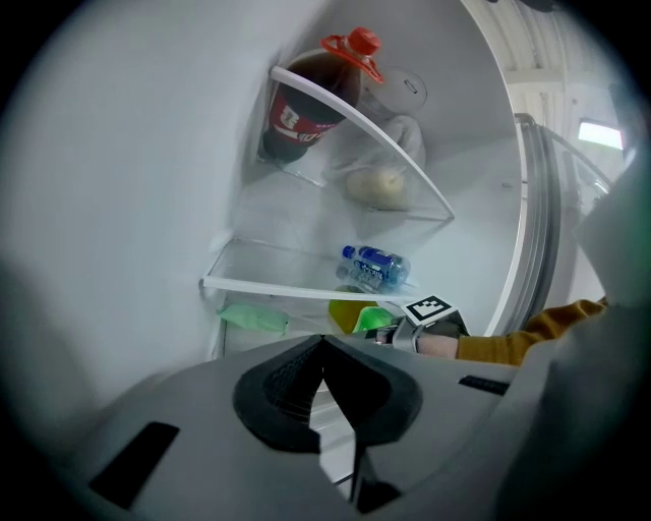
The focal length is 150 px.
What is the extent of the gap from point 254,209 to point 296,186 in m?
0.126

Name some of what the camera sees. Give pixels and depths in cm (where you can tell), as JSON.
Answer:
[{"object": "blue label", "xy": [374, 266], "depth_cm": 37.8}, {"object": "red cap", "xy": [363, 42]}]

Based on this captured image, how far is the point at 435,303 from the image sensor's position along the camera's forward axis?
195 millimetres

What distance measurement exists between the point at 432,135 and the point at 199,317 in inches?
22.59

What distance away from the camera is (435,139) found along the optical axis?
0.283 metres

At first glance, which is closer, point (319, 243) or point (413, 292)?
point (413, 292)

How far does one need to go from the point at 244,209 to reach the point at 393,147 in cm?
34.3

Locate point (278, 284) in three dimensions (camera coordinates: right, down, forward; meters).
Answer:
(-0.134, 0.071, 0.440)

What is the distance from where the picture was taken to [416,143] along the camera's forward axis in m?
0.280

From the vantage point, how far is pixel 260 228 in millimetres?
379

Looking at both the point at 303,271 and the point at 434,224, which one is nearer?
the point at 434,224

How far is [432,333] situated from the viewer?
0.550 ft

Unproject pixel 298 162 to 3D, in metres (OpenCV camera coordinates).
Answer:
(-0.068, -0.266, 0.370)

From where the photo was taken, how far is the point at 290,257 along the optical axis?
0.436m

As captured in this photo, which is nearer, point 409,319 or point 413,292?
point 409,319

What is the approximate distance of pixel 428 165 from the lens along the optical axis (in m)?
0.334

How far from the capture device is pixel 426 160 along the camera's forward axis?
1.105 feet

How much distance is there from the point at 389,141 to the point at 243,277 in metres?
0.426
